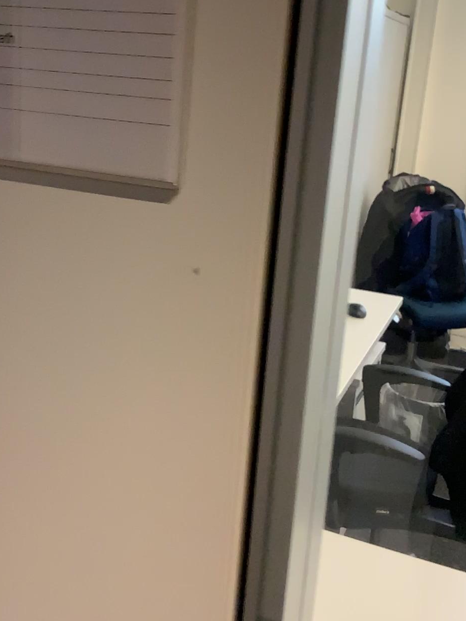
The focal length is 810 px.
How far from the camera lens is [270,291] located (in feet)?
1.48

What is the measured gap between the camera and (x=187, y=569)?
1.68 feet

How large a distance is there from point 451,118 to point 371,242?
9.38 ft

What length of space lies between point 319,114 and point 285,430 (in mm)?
179

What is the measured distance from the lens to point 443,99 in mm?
4511

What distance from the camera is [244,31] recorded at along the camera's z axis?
0.42m

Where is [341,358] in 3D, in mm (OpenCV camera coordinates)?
(141, 62, 1063)

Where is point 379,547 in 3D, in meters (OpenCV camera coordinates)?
(0.34, 0.55, 1.95)

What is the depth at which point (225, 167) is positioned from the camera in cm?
44

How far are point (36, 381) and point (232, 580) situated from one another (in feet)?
0.56

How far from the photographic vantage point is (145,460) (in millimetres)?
499

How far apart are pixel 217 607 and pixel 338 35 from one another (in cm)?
35

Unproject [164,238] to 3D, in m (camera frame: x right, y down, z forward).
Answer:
(-0.04, -0.04, 0.46)

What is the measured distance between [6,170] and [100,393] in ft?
0.49

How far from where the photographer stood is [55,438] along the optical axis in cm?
52

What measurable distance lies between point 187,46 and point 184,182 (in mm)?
74

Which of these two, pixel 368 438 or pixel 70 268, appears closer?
pixel 70 268

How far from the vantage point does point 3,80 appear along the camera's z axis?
481 millimetres

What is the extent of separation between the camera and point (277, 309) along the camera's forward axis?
0.45 metres
